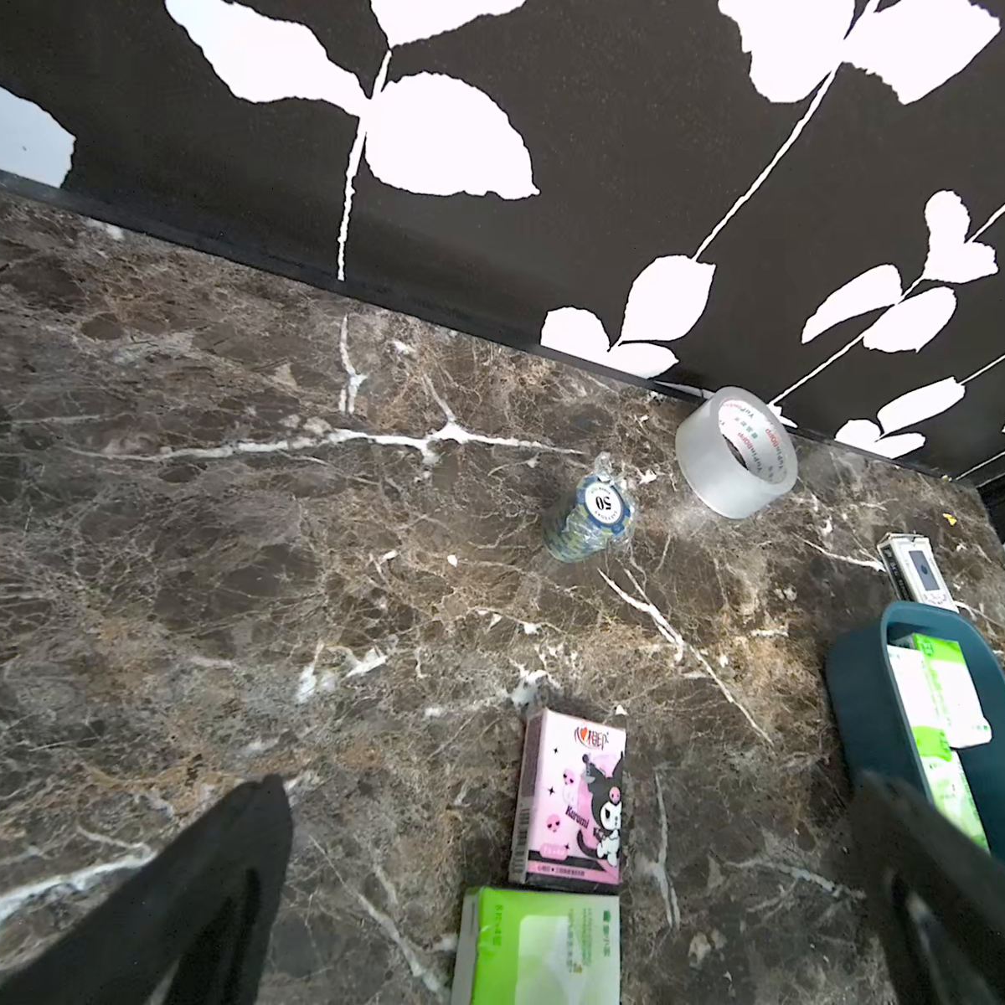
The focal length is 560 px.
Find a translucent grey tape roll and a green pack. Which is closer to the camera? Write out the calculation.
Translucent grey tape roll: pixel (732, 479), depth ≈ 45.6 cm
Green pack: pixel (537, 947), depth ≈ 24.6 cm
Comparison: 24.6 < 45.6
Answer: green pack
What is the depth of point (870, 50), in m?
0.323
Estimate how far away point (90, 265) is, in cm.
30.2
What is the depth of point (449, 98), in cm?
31.9
